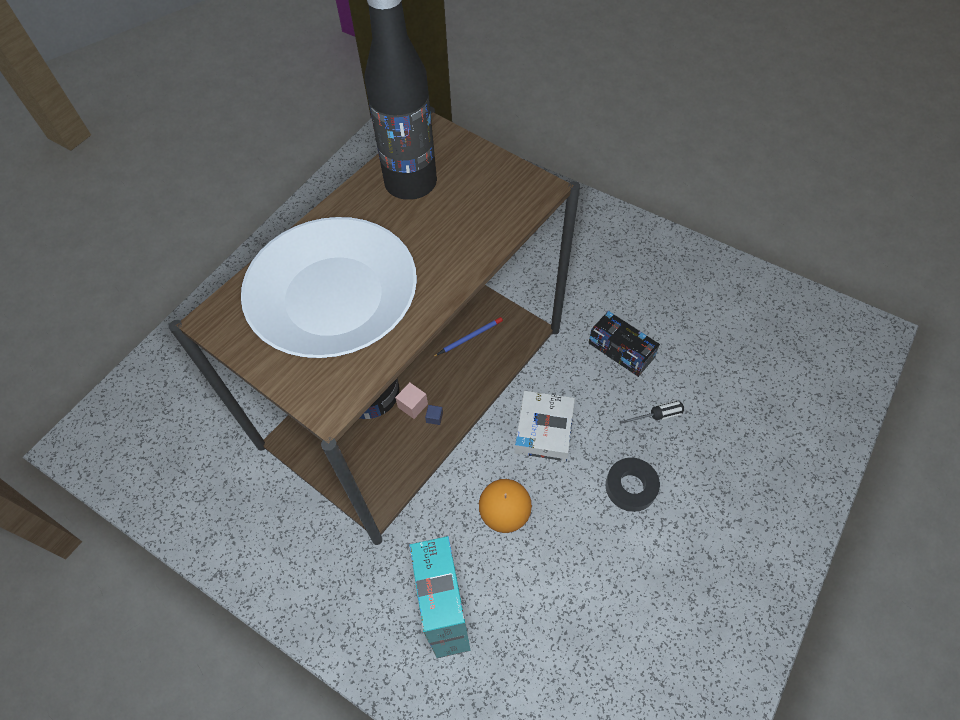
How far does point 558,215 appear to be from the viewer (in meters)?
1.15

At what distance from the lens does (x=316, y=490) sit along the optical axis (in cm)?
90.9

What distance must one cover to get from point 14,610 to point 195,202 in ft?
4.54

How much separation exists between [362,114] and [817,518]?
228.7 cm

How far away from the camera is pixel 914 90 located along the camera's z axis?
2661mm

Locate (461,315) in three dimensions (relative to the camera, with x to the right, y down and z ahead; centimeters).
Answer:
(-2.8, -6.7, 103.6)

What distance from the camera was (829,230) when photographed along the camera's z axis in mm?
2312

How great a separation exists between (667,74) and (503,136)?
0.74 m

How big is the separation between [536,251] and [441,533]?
47.8 centimetres

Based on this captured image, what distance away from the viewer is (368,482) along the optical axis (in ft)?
2.96

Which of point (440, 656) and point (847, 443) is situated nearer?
point (440, 656)

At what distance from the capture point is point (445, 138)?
0.82m

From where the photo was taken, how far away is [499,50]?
2837 mm

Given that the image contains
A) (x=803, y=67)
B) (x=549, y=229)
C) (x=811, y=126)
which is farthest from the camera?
(x=803, y=67)

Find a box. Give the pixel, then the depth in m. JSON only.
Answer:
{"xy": [623, 343], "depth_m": 0.969}

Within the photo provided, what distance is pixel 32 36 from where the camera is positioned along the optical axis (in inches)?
108.92

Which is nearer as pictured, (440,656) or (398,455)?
(440,656)

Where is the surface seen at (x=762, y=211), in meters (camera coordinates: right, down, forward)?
(0.964, -0.507, 2.361)
